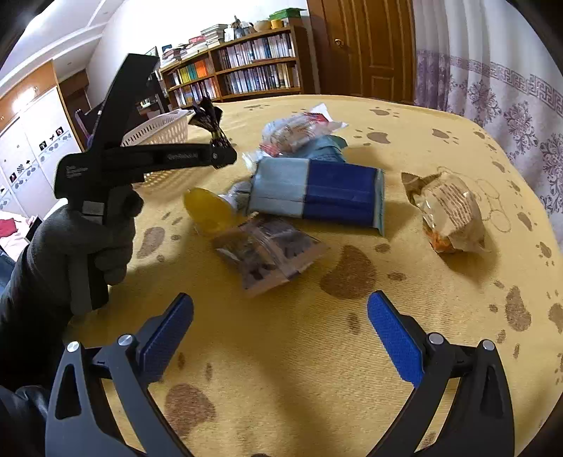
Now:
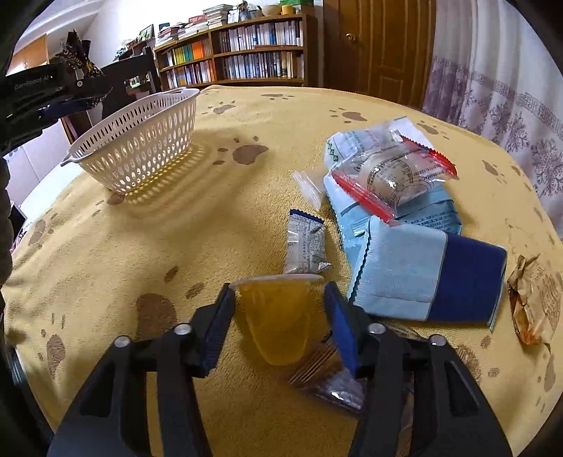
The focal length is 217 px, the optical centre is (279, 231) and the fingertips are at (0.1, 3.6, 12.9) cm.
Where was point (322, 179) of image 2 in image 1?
[255, 151]
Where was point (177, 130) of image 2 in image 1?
[171, 141]
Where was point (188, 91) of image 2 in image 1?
[182, 111]
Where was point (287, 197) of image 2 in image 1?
[238, 169]
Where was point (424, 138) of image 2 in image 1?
[325, 111]
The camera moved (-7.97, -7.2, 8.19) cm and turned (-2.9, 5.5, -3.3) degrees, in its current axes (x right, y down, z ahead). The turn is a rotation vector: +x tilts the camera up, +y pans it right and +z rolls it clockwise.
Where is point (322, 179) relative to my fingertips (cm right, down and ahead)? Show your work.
Match in image 1: (255, 151)
Lens distortion: small
Corrected for the turn = (255, 151) rotated by (2.9, -5.5, 3.3) degrees = (238, 135)
Shift in x = 238 - 322 = -84 px
Pixels from centre = 238 - 279 = -41 px
Depth = (focal length * move right - pixels from centre * move ahead) / shift = (217 * (-7.97) - (-41) * 8.19) / (-84) = (-1729.49 - (-335.79)) / (-84) = -1393.7 / (-84) = 16.6 cm
Right of the camera: about 3.4 cm
Down from the camera: about -4.1 cm
From the fingertips = (right, down, depth) - fingertips = (3.4, -4.1, 16.6) - (0.1, 3.6, 12.9) = (3.3, -7.7, 3.7) cm
Between the fingers? no
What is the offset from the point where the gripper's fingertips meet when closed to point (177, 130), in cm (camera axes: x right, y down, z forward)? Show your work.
Match in image 1: (171, 141)
Lens distortion: too large to triangulate
Depth by eye: about 19.2 cm
Right of the camera: about -10.8 cm
Down from the camera: about -10.7 cm
From the fingertips = (right, down, depth) - fingertips = (-10.8, -10.7, 19.2) - (0.1, 3.6, 12.9) = (-10.9, -14.3, 6.3) cm
Between the fingers? no
